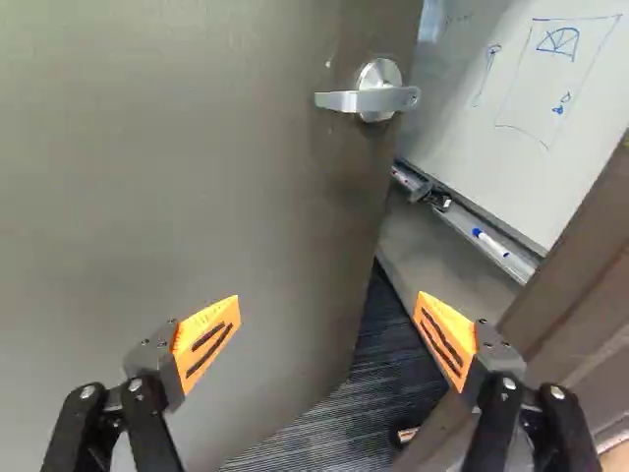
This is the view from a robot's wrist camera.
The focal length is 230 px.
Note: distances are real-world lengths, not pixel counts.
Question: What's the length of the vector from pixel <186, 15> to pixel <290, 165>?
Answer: 188 mm

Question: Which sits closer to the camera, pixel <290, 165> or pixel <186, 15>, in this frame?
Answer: pixel <186, 15>

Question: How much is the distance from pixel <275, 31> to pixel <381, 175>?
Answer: 288 mm

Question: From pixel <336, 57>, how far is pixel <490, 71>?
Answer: 576 mm

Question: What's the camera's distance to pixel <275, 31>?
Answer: 260 mm

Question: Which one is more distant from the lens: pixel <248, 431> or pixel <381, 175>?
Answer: pixel <248, 431>

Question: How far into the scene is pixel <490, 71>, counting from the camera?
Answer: 617 mm

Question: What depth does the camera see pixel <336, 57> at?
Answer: 308 mm

